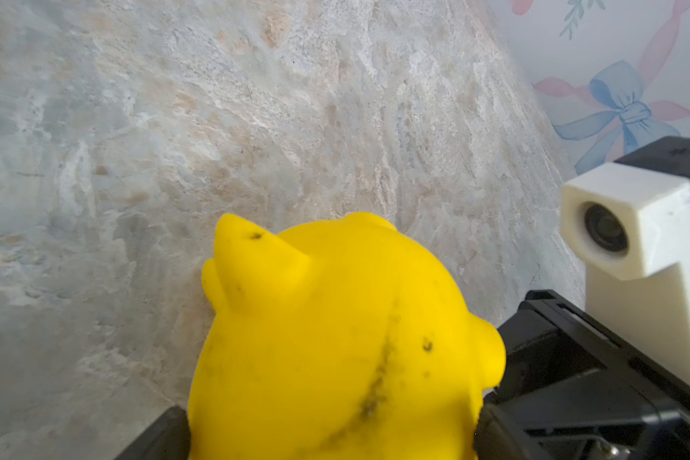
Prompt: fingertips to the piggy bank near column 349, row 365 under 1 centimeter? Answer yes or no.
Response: No.

